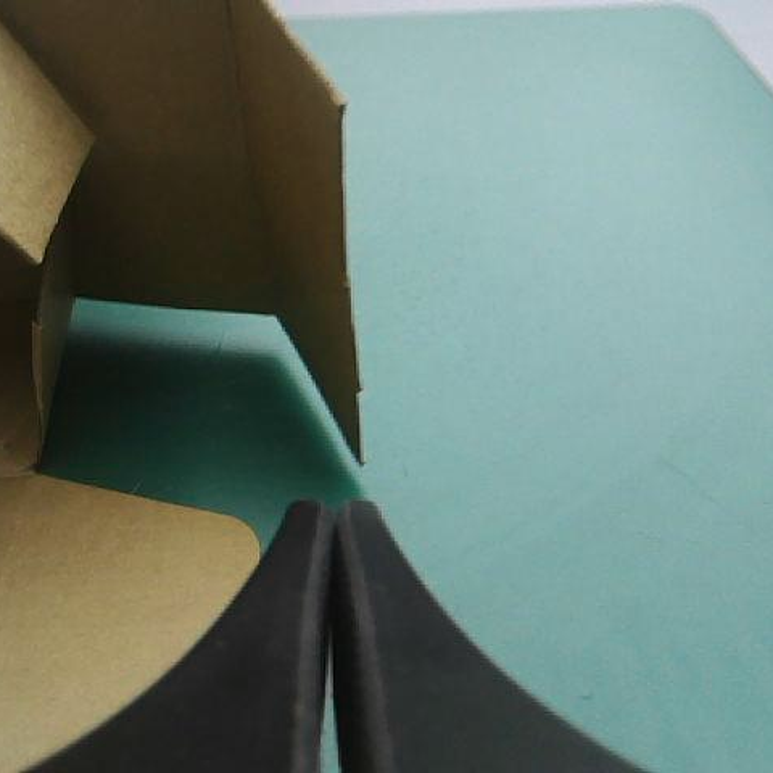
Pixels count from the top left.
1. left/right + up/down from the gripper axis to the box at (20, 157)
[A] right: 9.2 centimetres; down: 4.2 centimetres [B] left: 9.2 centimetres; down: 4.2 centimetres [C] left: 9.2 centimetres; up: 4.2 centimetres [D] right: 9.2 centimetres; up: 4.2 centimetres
[C] left: 9.2 centimetres; up: 4.2 centimetres
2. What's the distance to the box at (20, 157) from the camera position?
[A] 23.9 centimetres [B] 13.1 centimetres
[A] 23.9 centimetres
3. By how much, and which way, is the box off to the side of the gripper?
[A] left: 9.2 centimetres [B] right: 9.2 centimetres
[A] left: 9.2 centimetres
